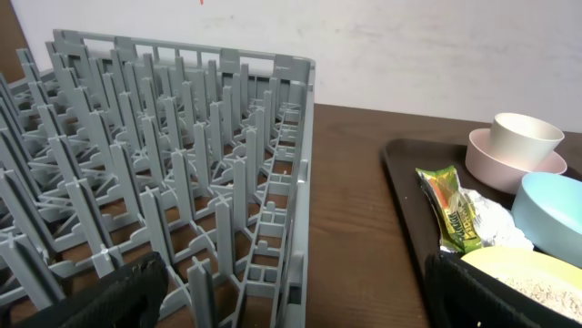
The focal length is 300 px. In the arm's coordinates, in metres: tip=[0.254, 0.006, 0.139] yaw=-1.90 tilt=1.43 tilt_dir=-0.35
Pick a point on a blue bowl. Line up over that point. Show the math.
Blue bowl: at (538, 210)
Where the gripper would land: below the image
Gap right in the image ≈ 0.261 m
Gap up in the image ≈ 0.158 m
Image right, in the arm's axes = (cos(yaw), sin(yaw)) = (cos(-1.90), sin(-1.90)) = (-0.323, -0.946)
Image up, in the arm's axes = (-sin(yaw), cos(yaw)) = (0.946, -0.323)
Move = gap right × image right + gap up × image up = 0.261 × (-0.323, -0.946) + 0.158 × (0.946, -0.323) = (0.065, -0.298) m
Target = tip + move = (0.254, 0.006) + (0.065, -0.298) = (0.319, -0.292) m
Length of the move = √(0.065² + (-0.298)²) = 0.305 m
Lined up to begin with (within 0.02 m)? 0.305 ≥ 0.02, so no
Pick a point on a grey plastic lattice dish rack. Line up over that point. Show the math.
Grey plastic lattice dish rack: at (150, 132)
Where the gripper would land: below the image
Gap right in the image ≈ -0.135 m
Gap up in the image ≈ 0.204 m
Image right, in the arm's axes = (cos(yaw), sin(yaw)) = (cos(-1.90), sin(-1.90)) = (-0.323, -0.946)
Image up, in the arm's axes = (-sin(yaw), cos(yaw)) = (0.946, -0.323)
Move = gap right × image right + gap up × image up = -0.135 × (-0.323, -0.946) + 0.204 × (0.946, -0.323) = (0.237, 0.062) m
Target = tip + move = (0.254, 0.006) + (0.237, 0.062) = (0.491, 0.068) m
Length of the move = √(0.237² + 0.062²) = 0.245 m
Lined up to begin with (within 0.02 m)? 0.245 ≥ 0.02, so no
